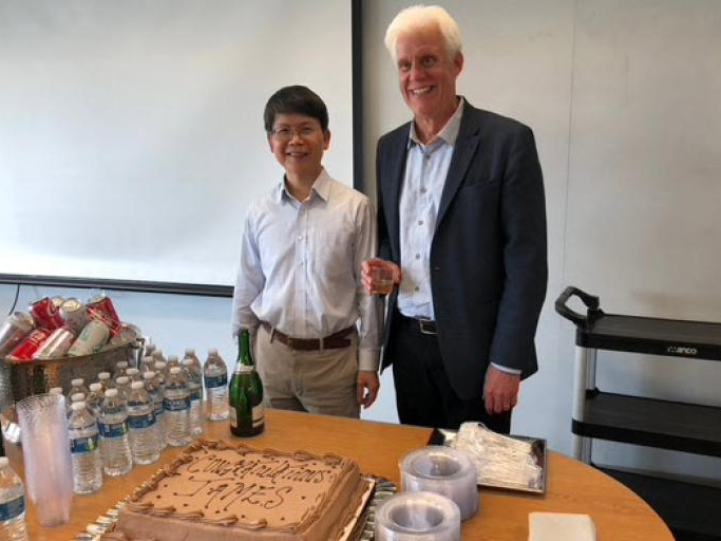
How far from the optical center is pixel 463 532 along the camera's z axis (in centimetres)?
110

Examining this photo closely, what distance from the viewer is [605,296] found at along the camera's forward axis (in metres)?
2.43

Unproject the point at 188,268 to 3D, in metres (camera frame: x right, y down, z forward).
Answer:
(-0.82, -0.01, 2.97)

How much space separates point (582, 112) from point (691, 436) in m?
1.20

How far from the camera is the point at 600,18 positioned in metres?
2.26

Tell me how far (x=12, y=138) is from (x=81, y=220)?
54cm

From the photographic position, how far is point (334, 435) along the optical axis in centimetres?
147

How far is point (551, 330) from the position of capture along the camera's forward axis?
2.53m

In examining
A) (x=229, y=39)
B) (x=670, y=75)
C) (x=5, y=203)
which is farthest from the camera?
(x=5, y=203)

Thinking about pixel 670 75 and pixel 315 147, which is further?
pixel 670 75

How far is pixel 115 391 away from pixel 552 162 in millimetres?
1802

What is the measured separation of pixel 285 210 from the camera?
1909 millimetres

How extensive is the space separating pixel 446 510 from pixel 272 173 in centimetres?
199

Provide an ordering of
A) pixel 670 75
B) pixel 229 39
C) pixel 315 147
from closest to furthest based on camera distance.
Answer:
pixel 315 147
pixel 670 75
pixel 229 39

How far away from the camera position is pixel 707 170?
2250 mm

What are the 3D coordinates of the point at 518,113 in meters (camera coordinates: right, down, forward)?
(0.61, -0.60, 2.41)

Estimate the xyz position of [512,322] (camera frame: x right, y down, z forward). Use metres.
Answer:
(0.41, 0.14, 1.68)

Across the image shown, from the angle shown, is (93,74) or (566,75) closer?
(566,75)

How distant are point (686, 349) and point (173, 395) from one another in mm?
1538

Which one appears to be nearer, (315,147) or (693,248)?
(315,147)

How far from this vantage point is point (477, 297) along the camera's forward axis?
1.73m

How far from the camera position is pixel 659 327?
215cm

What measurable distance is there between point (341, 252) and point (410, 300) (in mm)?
250
